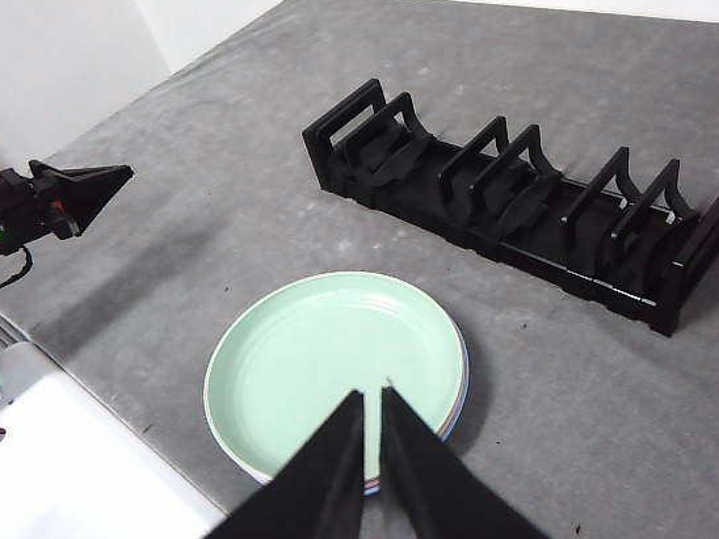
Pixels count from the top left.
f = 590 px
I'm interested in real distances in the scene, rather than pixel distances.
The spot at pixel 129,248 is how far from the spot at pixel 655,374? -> 0.564 meters
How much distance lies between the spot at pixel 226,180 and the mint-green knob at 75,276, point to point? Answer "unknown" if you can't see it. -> unknown
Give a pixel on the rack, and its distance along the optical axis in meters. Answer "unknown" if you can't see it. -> 530,210, 0.558 meters
